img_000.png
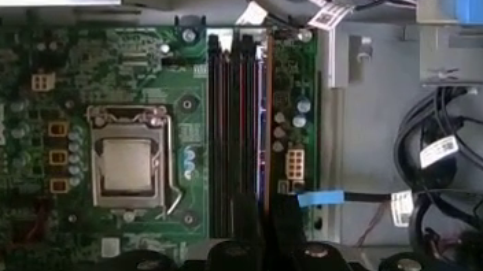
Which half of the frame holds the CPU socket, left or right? left
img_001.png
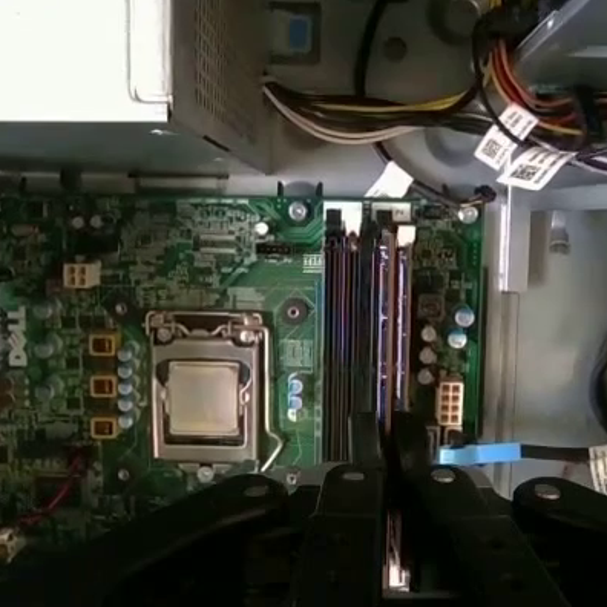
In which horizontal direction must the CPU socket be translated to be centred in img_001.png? right
